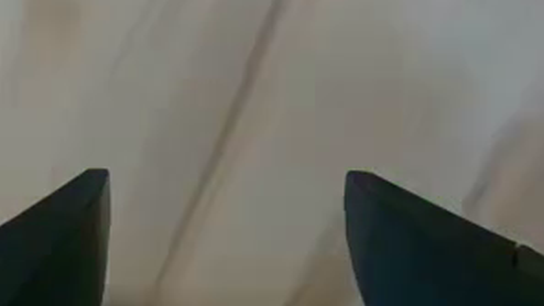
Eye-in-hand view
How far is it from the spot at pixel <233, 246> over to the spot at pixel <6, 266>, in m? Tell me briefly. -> It's about 0.208m.
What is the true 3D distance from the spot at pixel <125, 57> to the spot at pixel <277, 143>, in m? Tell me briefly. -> The distance is about 0.079m.
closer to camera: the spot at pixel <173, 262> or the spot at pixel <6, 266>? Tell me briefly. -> The spot at pixel <6, 266> is closer to the camera.
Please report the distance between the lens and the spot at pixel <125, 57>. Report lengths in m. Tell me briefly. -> Roughly 0.262m from the viewpoint.
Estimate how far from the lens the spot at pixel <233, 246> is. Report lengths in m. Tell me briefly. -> Its depth is about 0.271m.
